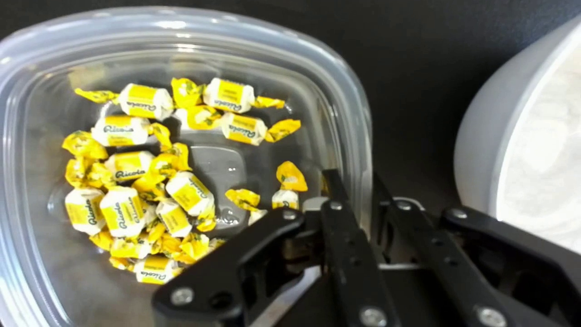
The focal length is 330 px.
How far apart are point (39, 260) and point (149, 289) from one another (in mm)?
60

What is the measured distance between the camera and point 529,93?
0.123 metres

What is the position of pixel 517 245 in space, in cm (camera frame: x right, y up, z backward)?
(7.0, -2.5, -10.4)

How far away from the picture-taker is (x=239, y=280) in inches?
3.58

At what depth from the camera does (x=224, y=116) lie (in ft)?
0.592

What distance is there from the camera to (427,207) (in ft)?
0.706

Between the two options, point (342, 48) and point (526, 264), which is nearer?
point (526, 264)

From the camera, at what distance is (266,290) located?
113 mm

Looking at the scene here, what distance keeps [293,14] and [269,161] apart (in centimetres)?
8.3

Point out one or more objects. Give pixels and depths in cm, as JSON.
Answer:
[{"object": "candy", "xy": [136, 211], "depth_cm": 17.7}]

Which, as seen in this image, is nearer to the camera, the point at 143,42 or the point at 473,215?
the point at 473,215

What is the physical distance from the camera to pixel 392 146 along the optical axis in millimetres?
204

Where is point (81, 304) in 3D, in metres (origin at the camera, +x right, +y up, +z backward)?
(-0.116, -0.077, -0.184)

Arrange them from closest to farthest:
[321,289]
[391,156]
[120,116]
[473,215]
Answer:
[321,289] → [473,215] → [120,116] → [391,156]

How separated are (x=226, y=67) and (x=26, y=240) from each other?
130 mm

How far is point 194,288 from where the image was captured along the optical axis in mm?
86

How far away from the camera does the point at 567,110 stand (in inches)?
7.91

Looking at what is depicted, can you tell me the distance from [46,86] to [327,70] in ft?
0.435
